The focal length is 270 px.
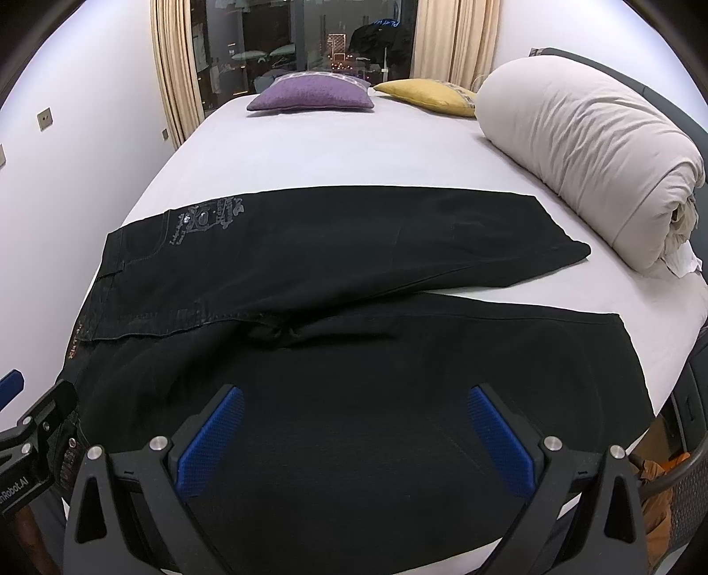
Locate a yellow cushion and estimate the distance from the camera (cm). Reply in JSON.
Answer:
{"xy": [429, 95], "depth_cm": 76.4}

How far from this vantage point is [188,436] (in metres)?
0.07

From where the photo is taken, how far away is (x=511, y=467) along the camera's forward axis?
0.220 feet

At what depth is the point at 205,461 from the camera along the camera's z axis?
72 millimetres

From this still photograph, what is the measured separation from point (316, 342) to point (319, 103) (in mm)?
813

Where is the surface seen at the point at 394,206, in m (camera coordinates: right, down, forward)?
(0.052, -0.132, 0.341)

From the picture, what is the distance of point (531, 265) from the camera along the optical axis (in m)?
0.29

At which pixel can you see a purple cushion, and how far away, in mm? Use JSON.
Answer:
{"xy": [309, 93], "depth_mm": 648}

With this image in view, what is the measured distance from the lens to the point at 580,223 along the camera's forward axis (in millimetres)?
410

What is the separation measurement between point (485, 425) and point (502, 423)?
1.4cm

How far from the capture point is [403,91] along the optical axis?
82.2 centimetres

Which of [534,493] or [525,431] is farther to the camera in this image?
[525,431]

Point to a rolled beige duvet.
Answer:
(593, 159)

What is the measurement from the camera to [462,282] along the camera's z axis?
265 millimetres

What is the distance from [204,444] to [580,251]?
52.0cm

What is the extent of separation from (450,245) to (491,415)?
24.7cm

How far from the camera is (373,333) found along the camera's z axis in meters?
0.22

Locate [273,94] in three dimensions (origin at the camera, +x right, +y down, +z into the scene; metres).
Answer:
(-0.259, -0.675, 0.640)

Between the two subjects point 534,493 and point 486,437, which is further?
point 486,437

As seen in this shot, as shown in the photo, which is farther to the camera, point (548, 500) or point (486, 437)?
point (486, 437)
